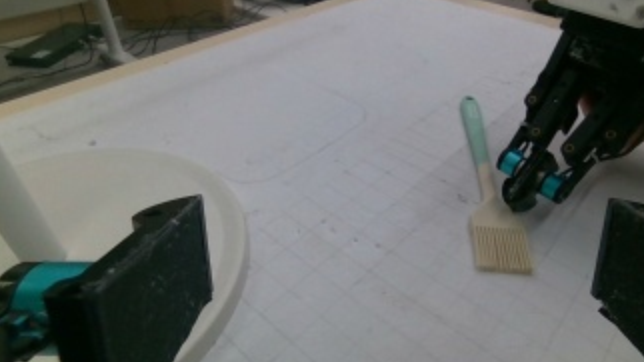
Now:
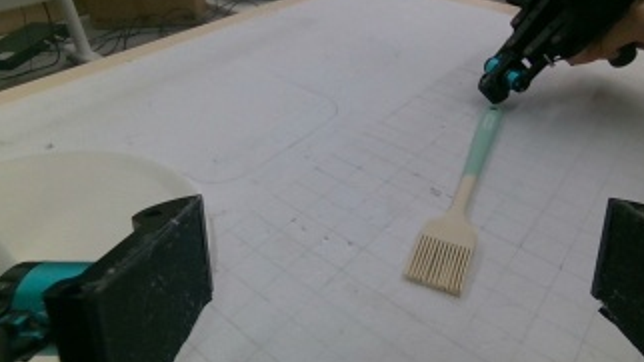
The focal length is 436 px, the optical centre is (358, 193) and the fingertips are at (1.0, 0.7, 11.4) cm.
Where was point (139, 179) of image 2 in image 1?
[177, 177]
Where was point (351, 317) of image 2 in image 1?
[379, 316]
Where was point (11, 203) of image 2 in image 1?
[59, 196]
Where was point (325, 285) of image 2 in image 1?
[354, 285]
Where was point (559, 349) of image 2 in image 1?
[583, 357]
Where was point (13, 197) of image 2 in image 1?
[61, 190]
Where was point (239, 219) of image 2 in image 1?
[270, 218]
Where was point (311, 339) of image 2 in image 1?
[340, 336]
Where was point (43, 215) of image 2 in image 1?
[89, 209]
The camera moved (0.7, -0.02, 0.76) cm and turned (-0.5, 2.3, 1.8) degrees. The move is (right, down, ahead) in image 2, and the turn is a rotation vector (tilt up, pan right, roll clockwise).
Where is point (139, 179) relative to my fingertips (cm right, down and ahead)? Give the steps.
Same point in image 1: (177, 177)
Lens distortion: small
With the camera's turn undone = (177, 177) rotated by (0.5, -2.3, -1.8) degrees = (156, 179)
Disparity in x = 156 - 139 = 17 px
Pixels from centre = 156 - 358 = -202 px
Depth = (focal length · move right - pixels from centre · move ahead) / disparity = (436 · 0.7 - (-202) · 0.76) / 17 = (305.2 - (-153.52)) / 17 = 458.72 / 17 = 27.0 cm
Right of the camera = (x - centre x) · depth / focal length = (139 - 358) · 27.0 / 436 = -13.6 cm
Down from the camera = (y - centre y) · depth / focal length = (179 - 193) · 27.0 / 436 = -0.9 cm
From the fingertips = (right, down, depth) - fingertips = (-13.6, -0.9, 27.0) - (1.0, 0.7, 11.4) = (-14.6, -1.6, 15.6) cm
Between the fingers? no
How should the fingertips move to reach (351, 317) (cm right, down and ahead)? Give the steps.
Same point in image 1: (379, 316)
Lens distortion: small
With the camera's turn undone = (379, 316) rotated by (0.5, -2.3, -1.8) degrees = (365, 311)
Disparity in x = 365 - 351 = 14 px
Pixels from centre = 365 - 358 = 7 px
Depth = (focal length · move right - pixels from centre · move ahead) / disparity = (436 · 0.7 - 7 · 0.76) / 14 = (305.2 - 5.32) / 14 = 299.88 / 14 = 21.4 cm
Right of the camera = (x - centre x) · depth / focal length = (351 - 358) · 21.4 / 436 = -0.3 cm
Down from the camera = (y - centre y) · depth / focal length = (317 - 193) · 21.4 / 436 = 6.1 cm
From the fingertips = (right, down, depth) - fingertips = (-0.3, 6.1, 21.4) - (1.0, 0.7, 11.4) = (-1.3, 5.4, 10.0) cm
Between the fingers? no
